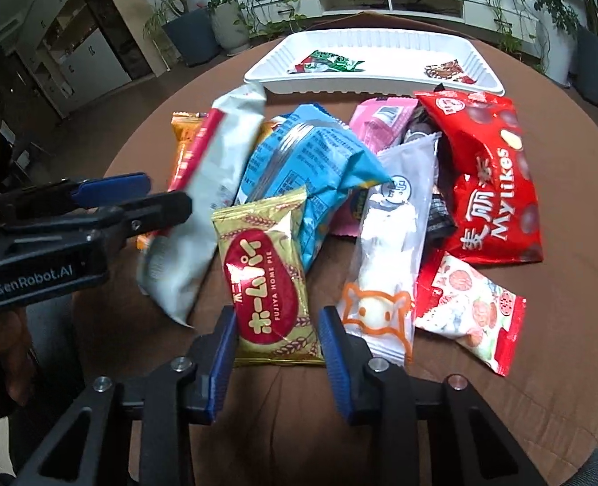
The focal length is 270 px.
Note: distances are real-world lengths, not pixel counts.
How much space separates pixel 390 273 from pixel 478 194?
0.186 ft

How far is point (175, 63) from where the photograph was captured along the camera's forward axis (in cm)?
198.9

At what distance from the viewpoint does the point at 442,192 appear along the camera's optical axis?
119 mm

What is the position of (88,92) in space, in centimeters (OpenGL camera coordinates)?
(-273.9, 203.2, -235.3)

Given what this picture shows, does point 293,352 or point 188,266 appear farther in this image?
point 188,266

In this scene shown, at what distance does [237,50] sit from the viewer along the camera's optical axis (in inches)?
65.60

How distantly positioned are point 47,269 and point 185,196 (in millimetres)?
82

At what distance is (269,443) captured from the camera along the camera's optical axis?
0.10 metres

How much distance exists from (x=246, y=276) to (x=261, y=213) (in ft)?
0.09

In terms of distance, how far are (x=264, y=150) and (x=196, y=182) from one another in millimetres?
43

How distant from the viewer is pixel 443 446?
0.159 ft

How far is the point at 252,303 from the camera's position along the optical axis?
11.3 centimetres

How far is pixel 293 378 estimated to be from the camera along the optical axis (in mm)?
113

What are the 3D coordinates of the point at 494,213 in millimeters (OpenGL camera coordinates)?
(88, 13, -99)

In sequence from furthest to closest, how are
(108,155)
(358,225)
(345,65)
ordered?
(108,155)
(345,65)
(358,225)

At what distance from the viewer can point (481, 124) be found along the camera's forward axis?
102 millimetres

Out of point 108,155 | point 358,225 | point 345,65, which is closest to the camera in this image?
point 358,225

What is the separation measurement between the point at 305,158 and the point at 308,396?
110 mm

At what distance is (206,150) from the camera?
148 mm

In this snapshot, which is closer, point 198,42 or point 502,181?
point 502,181

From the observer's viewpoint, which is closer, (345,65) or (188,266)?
(188,266)

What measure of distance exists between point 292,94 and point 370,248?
0.691 ft

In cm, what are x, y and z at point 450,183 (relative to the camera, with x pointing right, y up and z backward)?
(7.9, 3.0, -12.2)
